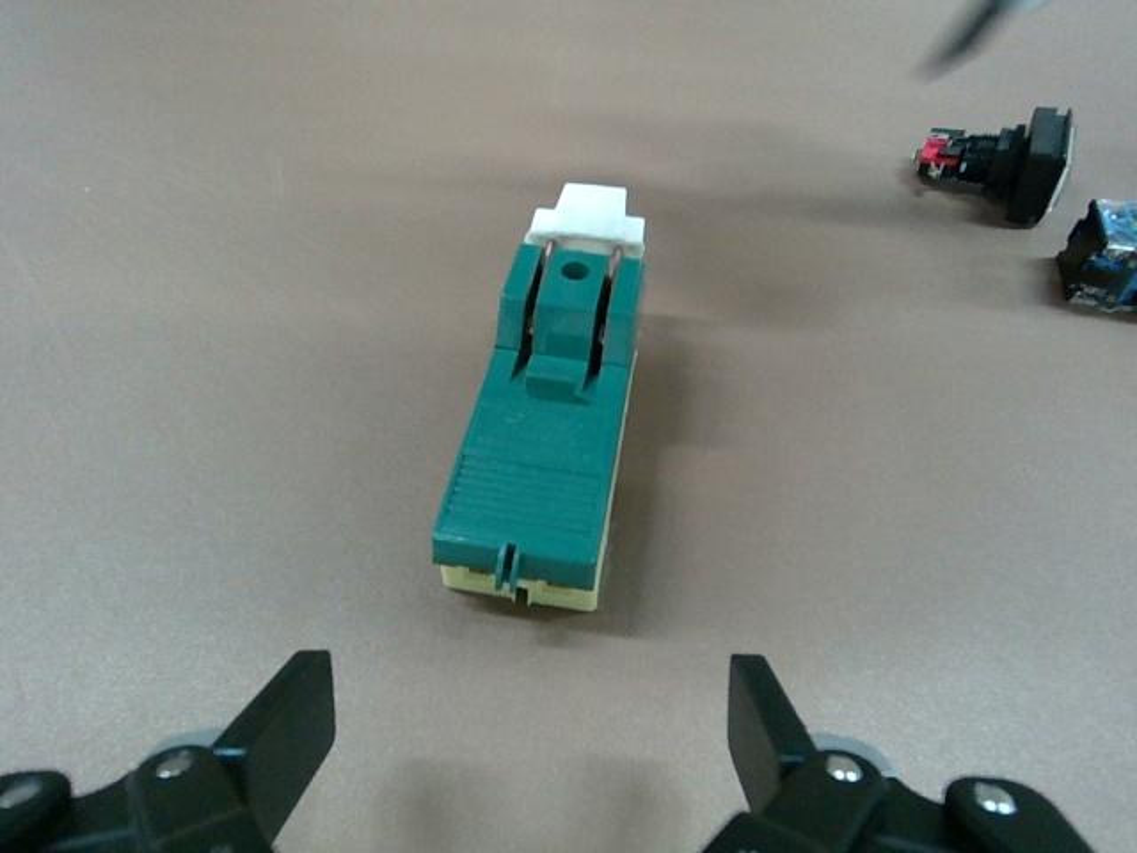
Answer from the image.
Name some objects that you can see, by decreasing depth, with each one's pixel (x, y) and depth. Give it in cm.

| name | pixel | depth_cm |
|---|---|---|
| black electronic component | [1024, 167] | 30.2 |
| teal plastic relay module | [524, 512] | 17.6 |

